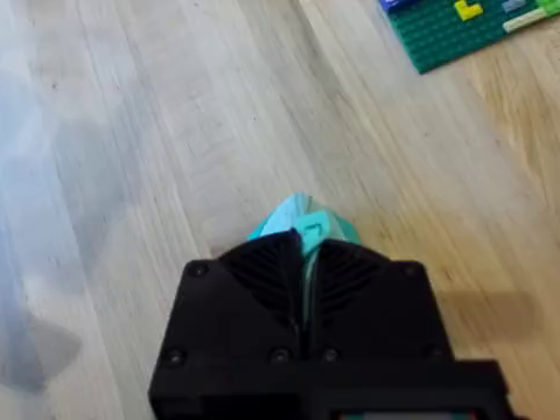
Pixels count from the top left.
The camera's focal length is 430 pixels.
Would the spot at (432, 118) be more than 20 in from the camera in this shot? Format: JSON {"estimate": false}
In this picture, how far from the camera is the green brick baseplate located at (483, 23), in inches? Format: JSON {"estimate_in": 12.5}
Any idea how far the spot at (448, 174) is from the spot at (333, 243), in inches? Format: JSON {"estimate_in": 6.2}
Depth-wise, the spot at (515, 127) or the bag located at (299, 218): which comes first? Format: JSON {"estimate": "bag located at (299, 218)"}
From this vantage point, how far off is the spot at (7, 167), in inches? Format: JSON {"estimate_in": 13.5}
